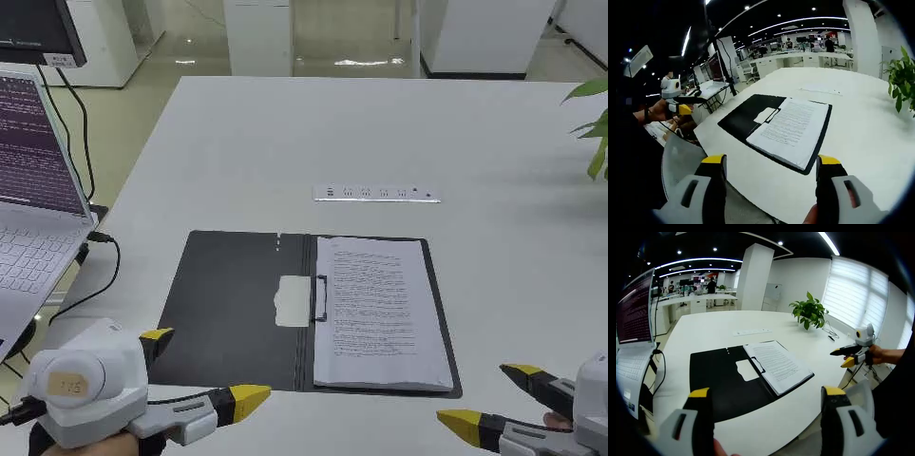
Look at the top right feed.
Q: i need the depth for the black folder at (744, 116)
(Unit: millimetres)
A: 447 mm
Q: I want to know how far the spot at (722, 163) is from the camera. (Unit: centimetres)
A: 11.9 cm
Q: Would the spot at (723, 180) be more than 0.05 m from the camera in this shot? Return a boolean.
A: True
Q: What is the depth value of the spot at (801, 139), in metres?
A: 0.281 m
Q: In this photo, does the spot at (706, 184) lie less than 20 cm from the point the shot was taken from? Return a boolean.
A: True
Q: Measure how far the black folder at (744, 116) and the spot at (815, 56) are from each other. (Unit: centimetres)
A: 226.5 cm
